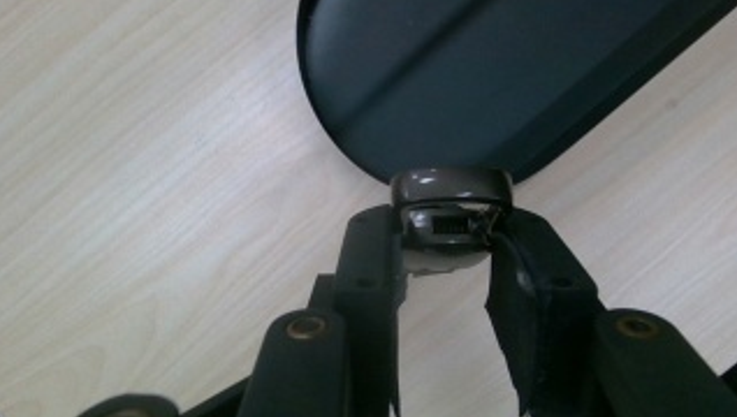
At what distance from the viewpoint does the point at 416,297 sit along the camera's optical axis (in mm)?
284

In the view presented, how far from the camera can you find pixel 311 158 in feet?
0.90

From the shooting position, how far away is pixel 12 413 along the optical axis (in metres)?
0.29

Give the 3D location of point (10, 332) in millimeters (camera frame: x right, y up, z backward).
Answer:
(-197, -69, -286)

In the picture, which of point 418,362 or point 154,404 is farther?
point 418,362

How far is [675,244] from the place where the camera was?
28.0 cm

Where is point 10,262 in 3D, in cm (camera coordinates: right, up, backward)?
(-19.3, -3.0, -28.1)

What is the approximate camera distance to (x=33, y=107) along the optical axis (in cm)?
27.1

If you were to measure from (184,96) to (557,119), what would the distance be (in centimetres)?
20.0

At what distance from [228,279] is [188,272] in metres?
0.02

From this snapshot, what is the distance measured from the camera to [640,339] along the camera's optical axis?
0.07 meters

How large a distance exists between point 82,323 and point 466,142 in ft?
0.77

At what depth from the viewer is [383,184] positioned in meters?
0.28

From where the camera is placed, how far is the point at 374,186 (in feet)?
0.91

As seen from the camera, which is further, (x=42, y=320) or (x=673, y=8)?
(x=42, y=320)

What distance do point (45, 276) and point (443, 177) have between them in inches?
10.51

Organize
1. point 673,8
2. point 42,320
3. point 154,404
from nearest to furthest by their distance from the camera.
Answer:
point 154,404 < point 673,8 < point 42,320
